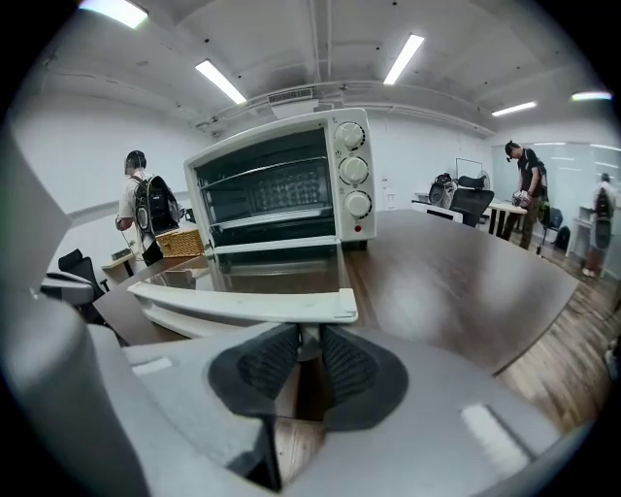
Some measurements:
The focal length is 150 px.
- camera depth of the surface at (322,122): 21.4 centimetres.
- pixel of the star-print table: Not in frame.
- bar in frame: Yes.
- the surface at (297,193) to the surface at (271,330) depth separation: 41.9 centimetres.
